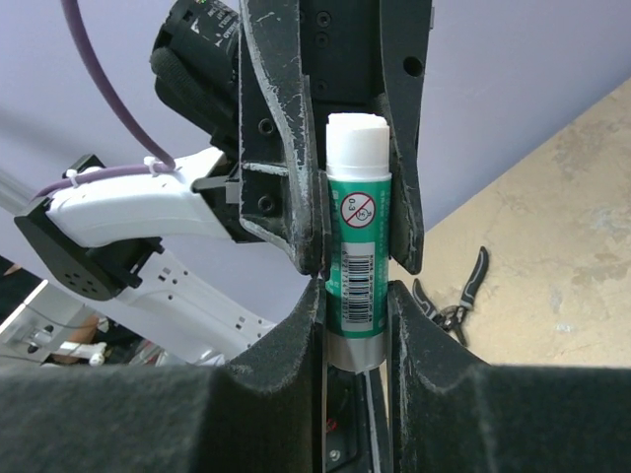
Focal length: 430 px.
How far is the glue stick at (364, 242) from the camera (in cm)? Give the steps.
Physical span ≈ 1.5 cm
Opposite edges: (333, 242), (387, 242)
Apparent span = 387 − 333 = 54 px
Depth = focal length × physical span ÷ apparent span = 430 × 1.5 ÷ 54 = 11.9 cm
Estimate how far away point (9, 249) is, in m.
0.963
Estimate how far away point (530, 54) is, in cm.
66.2
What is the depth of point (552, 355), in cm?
45.4
